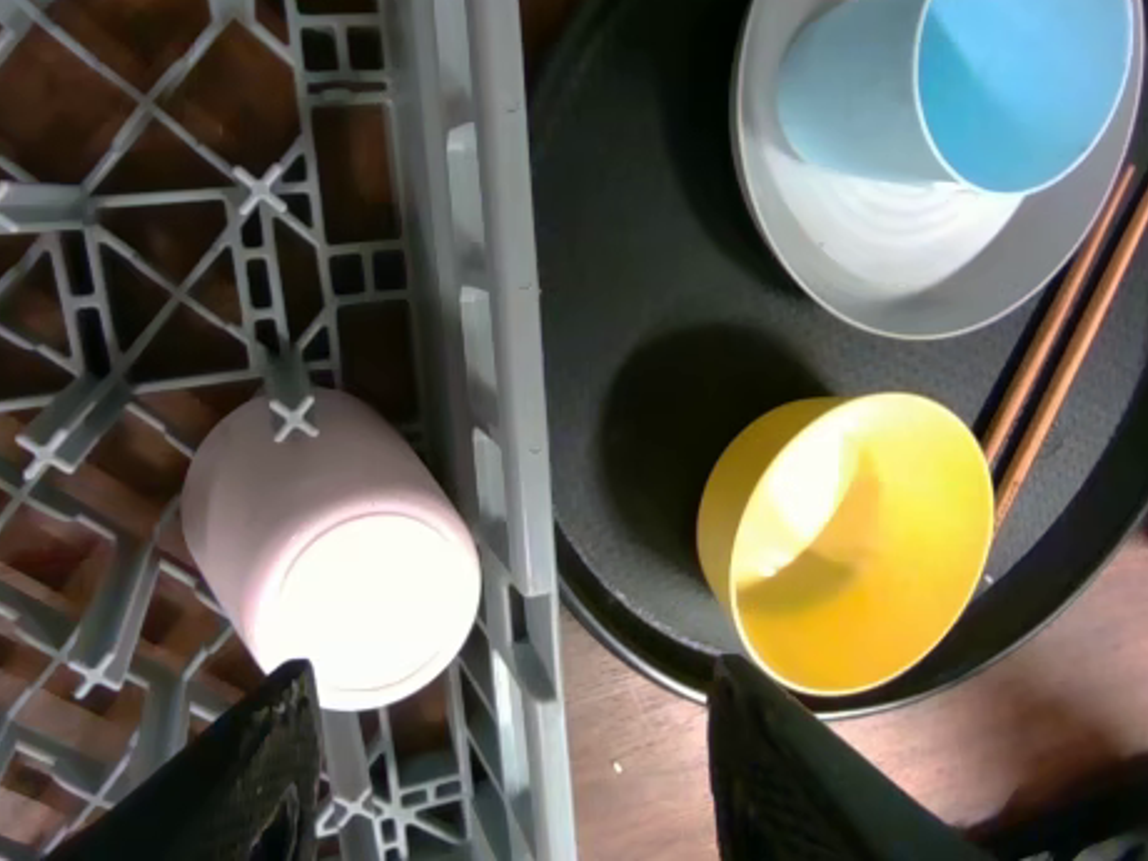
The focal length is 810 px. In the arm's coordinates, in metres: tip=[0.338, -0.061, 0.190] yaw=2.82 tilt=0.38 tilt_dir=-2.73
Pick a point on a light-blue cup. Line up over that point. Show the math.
Light-blue cup: pixel (954, 76)
Where the gripper would land: (389, 466)
Gap right in the picture ~ 0.194 m
Gap up in the picture ~ 0.110 m
Picture right, in the arm's axes = (cos(yaw), sin(yaw)) = (cos(2.82), sin(2.82)) = (-0.949, 0.316)
Picture up, in the arm's axes = (-sin(yaw), cos(yaw)) = (-0.316, -0.949)
Move = gap right * picture right + gap up * picture up = 0.194 * (-0.949, 0.316) + 0.110 * (-0.316, -0.949) = (-0.219, -0.043) m
Target = tip + move = (0.338, -0.061) + (-0.219, -0.043) = (0.119, -0.104) m
Distance to move = sqrt((-0.219)**2 + (-0.043)**2) = 0.223 m
Lined up before moving (within 0.02 m)? 0.223 >= 0.02, so no
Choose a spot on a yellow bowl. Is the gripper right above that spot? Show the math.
Yellow bowl: pixel (849, 502)
Where the gripper would land: (389, 466)
Gap right in the picture ~ 0.212 m
Gap up in the picture ~ -0.056 m
Picture right, in the arm's axes = (cos(yaw), sin(yaw)) = (cos(2.82), sin(2.82)) = (-0.949, 0.316)
Picture up, in the arm's axes = (-sin(yaw), cos(yaw)) = (-0.316, -0.949)
Move = gap right * picture right + gap up * picture up = 0.212 * (-0.949, 0.316) + (-0.056) * (-0.316, -0.949) = (-0.183, 0.120) m
Target = tip + move = (0.338, -0.061) + (-0.183, 0.120) = (0.155, 0.059) m
Distance to move = sqrt((-0.183)**2 + 0.120**2) = 0.219 m
Lined up (within 0.02 m)? 0.219 >= 0.02, so no
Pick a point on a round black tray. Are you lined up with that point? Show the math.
Round black tray: pixel (687, 338)
Where the gripper would land: (389, 466)
Gap right in the picture ~ 0.129 m
Gap up in the picture ~ 0.019 m
Picture right, in the arm's axes = (cos(yaw), sin(yaw)) = (cos(2.82), sin(2.82)) = (-0.949, 0.316)
Picture up, in the arm's axes = (-sin(yaw), cos(yaw)) = (-0.316, -0.949)
Move = gap right * picture right + gap up * picture up = 0.129 * (-0.949, 0.316) + 0.019 * (-0.316, -0.949) = (-0.128, 0.023) m
Target = tip + move = (0.338, -0.061) + (-0.128, 0.023) = (0.210, -0.038) m
Distance to move = sqrt((-0.128)**2 + 0.023**2) = 0.130 m
Lined up (within 0.02 m)? 0.130 >= 0.02, so no
